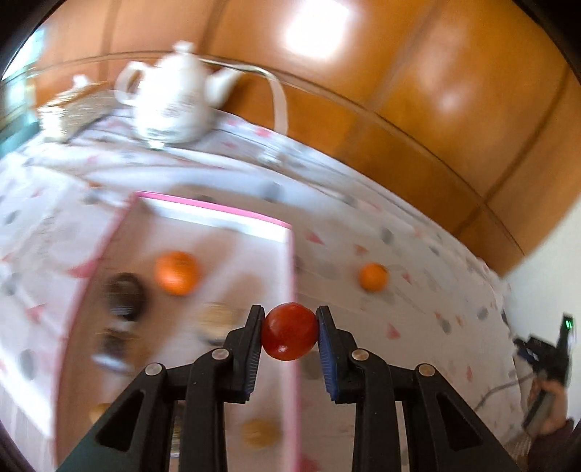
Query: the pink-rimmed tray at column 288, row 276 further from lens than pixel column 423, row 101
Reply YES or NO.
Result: NO.
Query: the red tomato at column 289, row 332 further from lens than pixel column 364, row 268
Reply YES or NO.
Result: NO.
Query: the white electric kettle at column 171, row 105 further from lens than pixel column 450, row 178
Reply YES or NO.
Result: NO.
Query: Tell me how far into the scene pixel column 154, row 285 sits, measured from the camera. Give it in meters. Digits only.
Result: 0.188
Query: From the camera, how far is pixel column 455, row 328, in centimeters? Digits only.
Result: 32.4
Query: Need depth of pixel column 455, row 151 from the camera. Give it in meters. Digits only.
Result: 0.362
